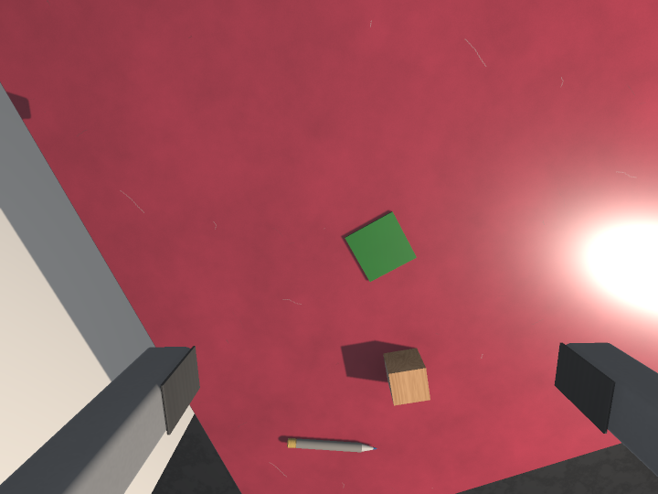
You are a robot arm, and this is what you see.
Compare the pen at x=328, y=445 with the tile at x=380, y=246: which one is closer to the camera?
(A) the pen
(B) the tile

B

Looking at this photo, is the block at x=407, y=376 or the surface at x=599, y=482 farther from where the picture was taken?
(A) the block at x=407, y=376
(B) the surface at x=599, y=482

B

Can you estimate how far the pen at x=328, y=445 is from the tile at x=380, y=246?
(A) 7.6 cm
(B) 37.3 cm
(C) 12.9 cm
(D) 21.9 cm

D

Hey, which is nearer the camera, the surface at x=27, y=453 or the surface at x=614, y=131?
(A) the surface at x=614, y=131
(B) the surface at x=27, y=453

A

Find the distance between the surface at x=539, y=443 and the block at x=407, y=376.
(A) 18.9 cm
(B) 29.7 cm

A

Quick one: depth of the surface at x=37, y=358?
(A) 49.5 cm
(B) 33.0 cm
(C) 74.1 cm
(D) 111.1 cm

A

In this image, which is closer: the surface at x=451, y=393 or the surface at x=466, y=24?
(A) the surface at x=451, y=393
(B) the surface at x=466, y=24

B

